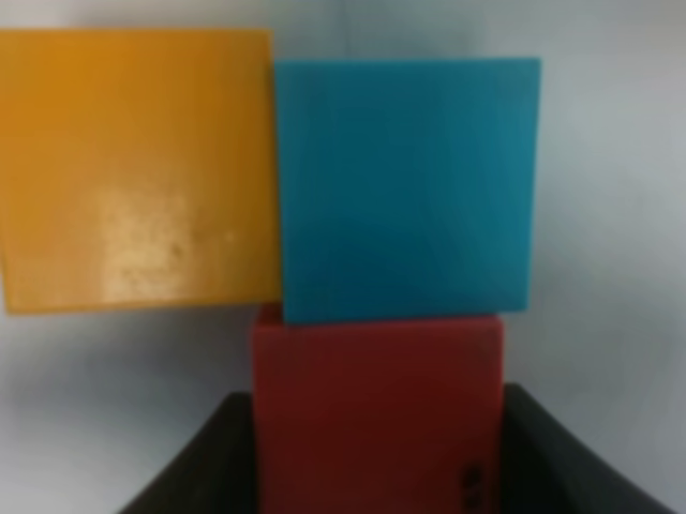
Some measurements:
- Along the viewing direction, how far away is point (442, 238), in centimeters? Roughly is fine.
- 10 centimeters
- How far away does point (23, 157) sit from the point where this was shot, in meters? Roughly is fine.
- 0.09 meters
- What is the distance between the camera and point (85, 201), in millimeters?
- 97 millimeters
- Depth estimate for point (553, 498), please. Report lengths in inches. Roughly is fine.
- 4 inches
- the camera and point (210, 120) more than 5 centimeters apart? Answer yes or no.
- yes
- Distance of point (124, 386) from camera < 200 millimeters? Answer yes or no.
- yes
